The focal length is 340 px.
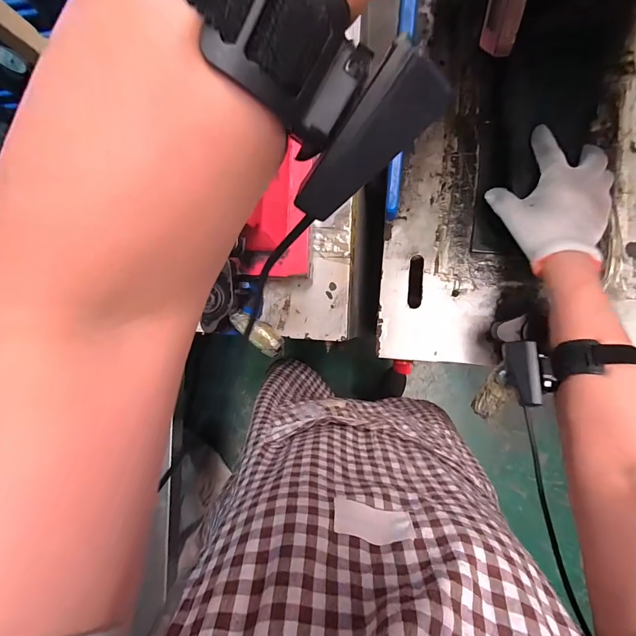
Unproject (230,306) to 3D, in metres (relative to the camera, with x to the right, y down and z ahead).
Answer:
(-0.129, -0.016, 0.496)

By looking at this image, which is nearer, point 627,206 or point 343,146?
point 343,146

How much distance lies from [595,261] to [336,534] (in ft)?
1.27

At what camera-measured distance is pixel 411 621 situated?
0.553ft

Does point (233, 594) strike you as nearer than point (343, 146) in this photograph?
No

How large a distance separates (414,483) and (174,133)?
32.7 cm

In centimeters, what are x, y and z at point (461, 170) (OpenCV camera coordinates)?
(21.5, -22.0, 50.2)

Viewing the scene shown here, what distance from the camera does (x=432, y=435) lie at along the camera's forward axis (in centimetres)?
45.5

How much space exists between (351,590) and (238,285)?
0.41 meters

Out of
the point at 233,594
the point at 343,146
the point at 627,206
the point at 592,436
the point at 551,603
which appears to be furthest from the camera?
the point at 627,206

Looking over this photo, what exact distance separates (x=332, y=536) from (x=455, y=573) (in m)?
0.08

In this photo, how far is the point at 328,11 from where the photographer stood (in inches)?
3.63

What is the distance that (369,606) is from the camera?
0.19m

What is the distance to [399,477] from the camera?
1.054 ft

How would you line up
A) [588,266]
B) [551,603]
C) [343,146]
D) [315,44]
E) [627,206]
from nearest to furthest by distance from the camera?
[315,44] < [343,146] < [551,603] < [588,266] < [627,206]

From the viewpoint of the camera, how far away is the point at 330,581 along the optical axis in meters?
0.20

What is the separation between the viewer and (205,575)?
210 millimetres

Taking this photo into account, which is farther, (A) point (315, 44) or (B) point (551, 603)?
(B) point (551, 603)

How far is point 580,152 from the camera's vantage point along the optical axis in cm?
40.9

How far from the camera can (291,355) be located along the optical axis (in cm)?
148.2

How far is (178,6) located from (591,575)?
405mm

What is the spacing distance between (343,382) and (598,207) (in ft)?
3.47

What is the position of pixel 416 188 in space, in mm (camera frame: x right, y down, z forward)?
(150, -198, 514)
